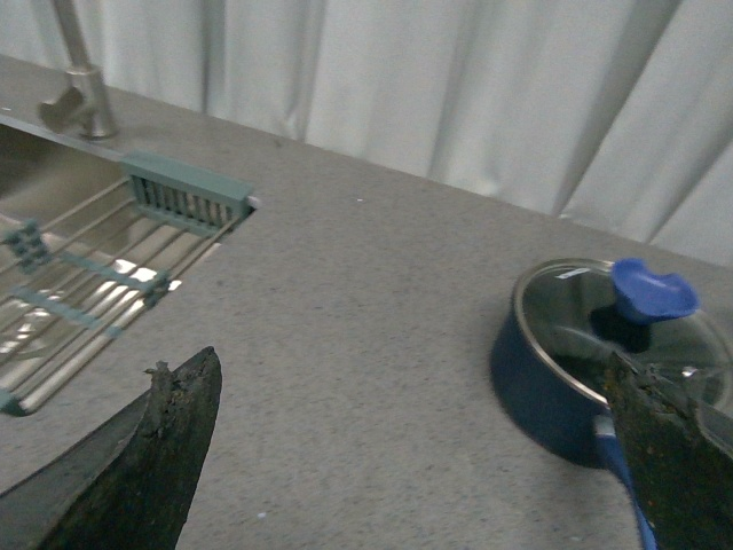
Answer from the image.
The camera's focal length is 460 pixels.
In the approach direction, what's the distance between the fingertips and the lid at pixel <683, 340>?
A: 11.7 cm
B: 6.5 cm
C: 21.1 cm
C: 21.1 cm
Relative to the gripper, how far over to the left or right is the lid at pixel <683, 340>?
A: right by 24.4 cm
B: left by 24.4 cm
A: right by 24.4 cm
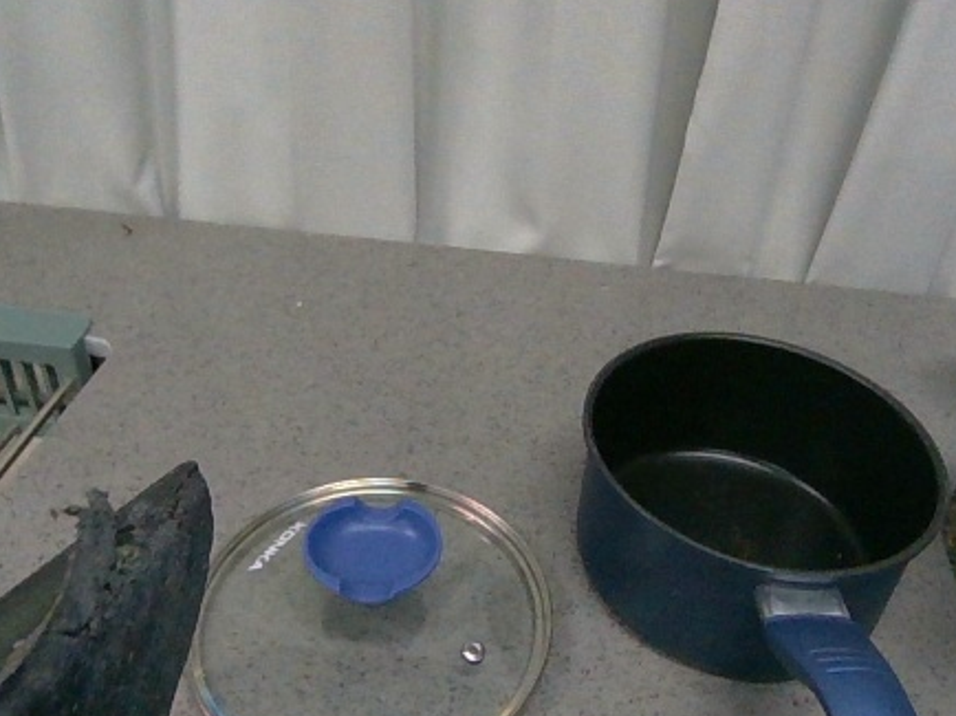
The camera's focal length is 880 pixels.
In the approach direction, what's the distance between the fingertips and the pot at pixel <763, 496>?
A: 117.6 cm
B: 30.6 cm
C: 60.0 cm
D: 230.5 cm
B: 30.6 cm
Relative to the gripper, how far over to the left or right is the lid at pixel <346, 675>?
A: left by 7.4 cm
B: right by 7.4 cm
A: left by 7.4 cm
